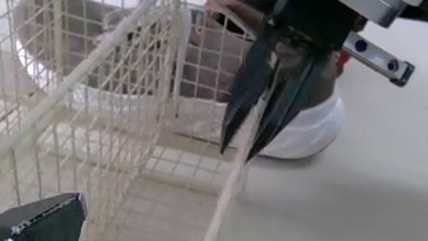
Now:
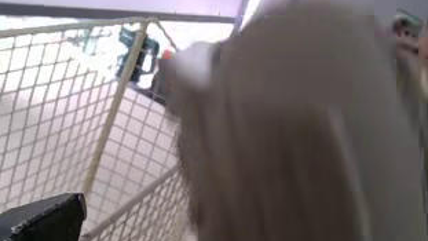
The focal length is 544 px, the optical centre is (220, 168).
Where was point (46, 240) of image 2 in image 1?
on the gripper
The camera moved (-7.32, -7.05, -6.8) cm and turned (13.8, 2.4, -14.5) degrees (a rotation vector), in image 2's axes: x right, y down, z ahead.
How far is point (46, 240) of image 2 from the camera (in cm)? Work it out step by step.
Match in image 1: it moves with the camera, so can't triangulate
Estimated depth ≈ 8.3 cm
